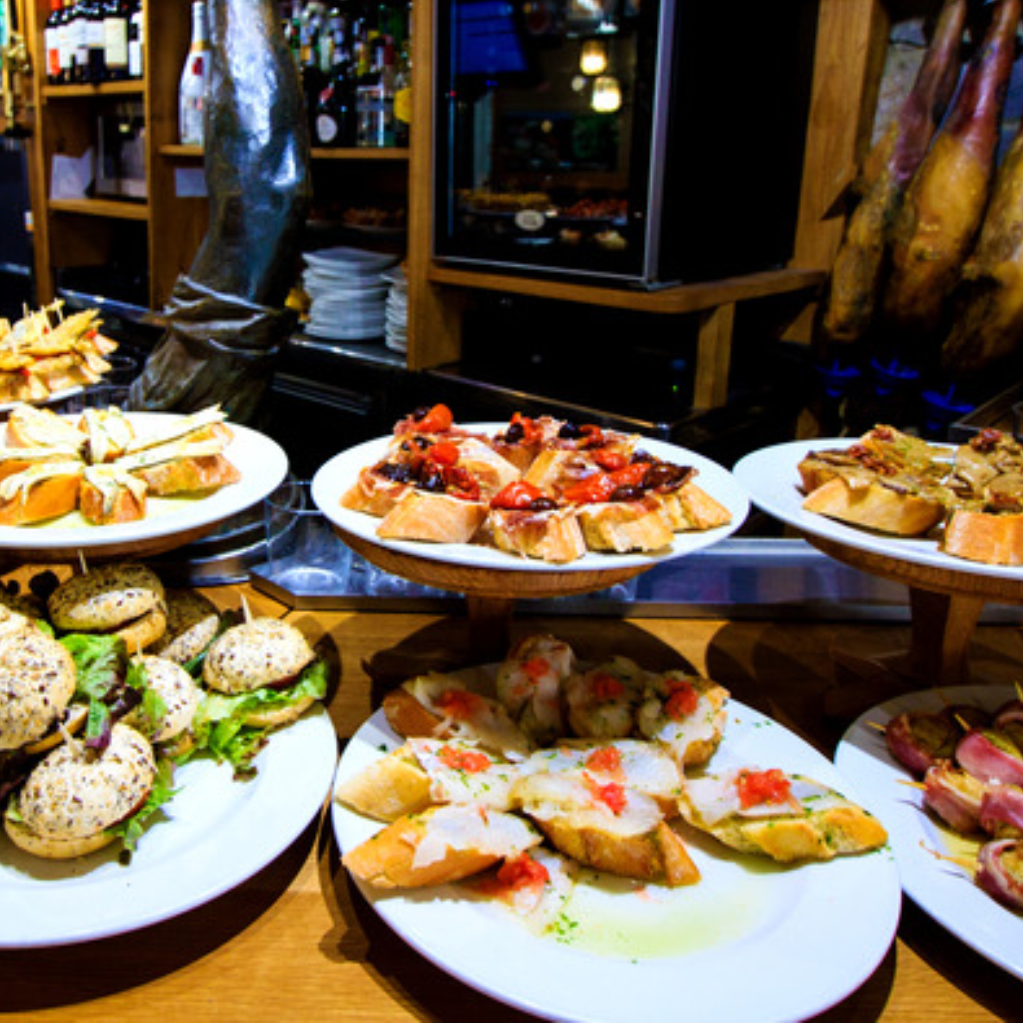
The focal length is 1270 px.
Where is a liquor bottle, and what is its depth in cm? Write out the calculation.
Pixel: (195, 78)
Endpoints: (187, 143), (200, 1)
Size in pixels = √((200 − 187)² + (143 − 1)²) = 143 px
Actual size ≈ 28.3 cm
Depth = focal length × actual size ÷ size in pixels = 1270 × 28.3 ÷ 143 = 251.3 cm
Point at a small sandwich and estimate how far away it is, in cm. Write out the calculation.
Pixel: (86, 796)
Endpoints: (9, 837), (164, 765)
Size in pixels = √((164 − 9)² + (837 − 765)²) = 171 px
Actual size ≈ 9.8 cm
Depth = focal length × actual size ÷ size in pixels = 1270 × 9.8 ÷ 171 = 72.8 cm
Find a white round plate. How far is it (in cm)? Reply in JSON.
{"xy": [89, 884], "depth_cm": 71.7}
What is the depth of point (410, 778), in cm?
75.0
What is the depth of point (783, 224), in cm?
202.4
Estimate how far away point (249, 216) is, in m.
1.22
